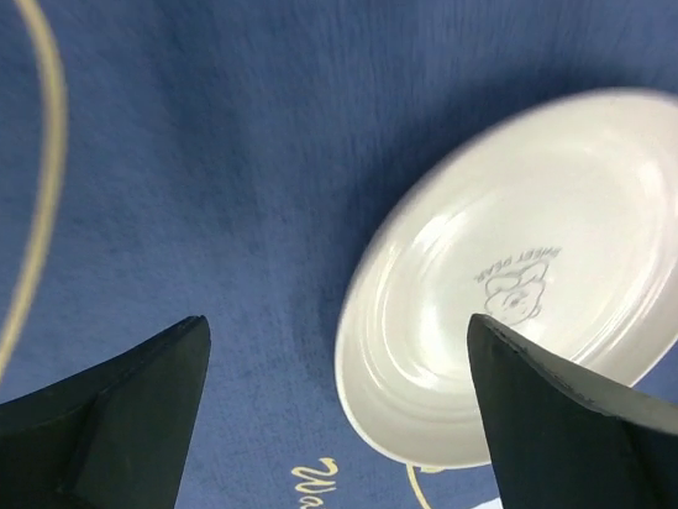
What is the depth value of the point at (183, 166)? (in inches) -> 6.2
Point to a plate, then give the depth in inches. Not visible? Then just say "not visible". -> (537, 277), 9.2 in
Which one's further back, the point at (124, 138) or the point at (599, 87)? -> point at (599, 87)
